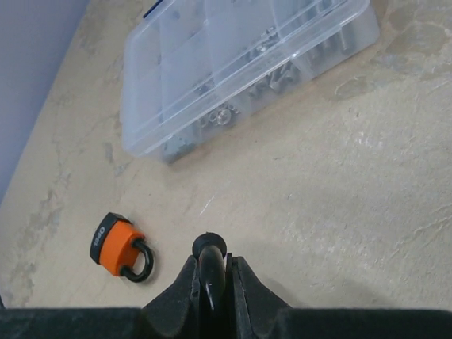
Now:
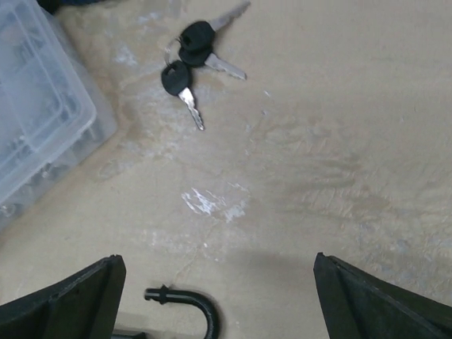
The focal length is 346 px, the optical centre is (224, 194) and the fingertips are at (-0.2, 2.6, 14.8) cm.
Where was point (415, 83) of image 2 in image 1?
out of view
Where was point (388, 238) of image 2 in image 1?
out of view
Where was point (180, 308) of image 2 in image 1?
[408, 277]
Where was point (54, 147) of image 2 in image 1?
[304, 39]
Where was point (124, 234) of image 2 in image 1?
[352, 165]
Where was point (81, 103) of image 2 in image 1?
out of view
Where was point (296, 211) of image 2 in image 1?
out of view
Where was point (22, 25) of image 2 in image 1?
out of view
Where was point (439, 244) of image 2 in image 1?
out of view
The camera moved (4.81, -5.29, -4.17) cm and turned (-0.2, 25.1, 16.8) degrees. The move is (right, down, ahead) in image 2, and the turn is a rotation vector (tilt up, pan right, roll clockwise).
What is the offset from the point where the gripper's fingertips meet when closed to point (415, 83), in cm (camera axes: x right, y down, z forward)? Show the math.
In image 1: out of view, so can't triangulate
Estimated depth: about 19.6 cm
Right of the camera: about 11.0 cm
Down from the camera: about -6.4 cm
Offset = (right, down, depth) - fingertips = (11.0, -6.4, 19.6) - (-0.2, 2.6, 14.8) = (11.2, -9.0, 4.8) cm
Would closing now pinch that exact spot? no
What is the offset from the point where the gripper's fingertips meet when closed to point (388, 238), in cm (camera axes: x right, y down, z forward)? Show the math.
In image 1: out of view, so can't triangulate
Estimated depth: about 19.2 cm
Right of the camera = (x - centre x) * depth / focal length = (388 - 224) * 19.2 / 346 = 9.1 cm
Down from the camera = (y - centre y) * depth / focal length = (238 - 194) * 19.2 / 346 = 2.4 cm
Offset = (right, down, depth) - fingertips = (9.1, 2.4, 19.2) - (-0.2, 2.6, 14.8) = (9.3, -0.2, 4.4) cm
Would closing now pinch that exact spot? no
